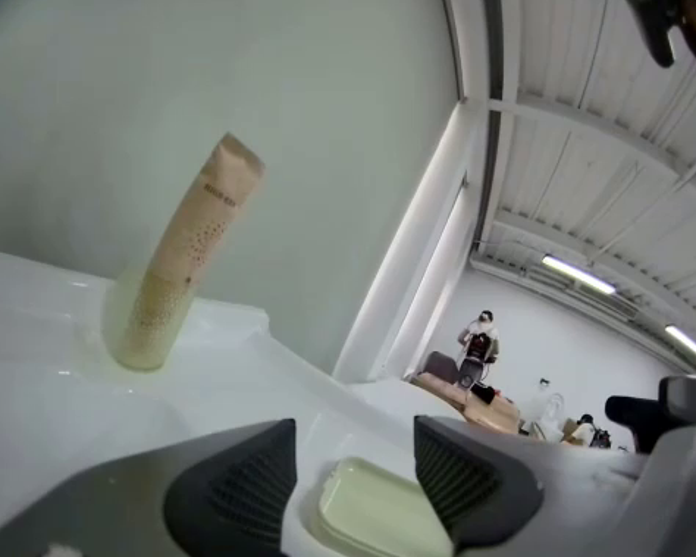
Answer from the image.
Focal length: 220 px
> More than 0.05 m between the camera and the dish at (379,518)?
Yes
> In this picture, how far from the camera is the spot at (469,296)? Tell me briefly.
3.73 m, roughly.
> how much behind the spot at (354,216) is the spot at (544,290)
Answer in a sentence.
My estimate is 2.22 m.
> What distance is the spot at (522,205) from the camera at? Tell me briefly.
Approximately 2.31 m.
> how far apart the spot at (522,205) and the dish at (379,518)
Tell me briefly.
About 3.27 m.
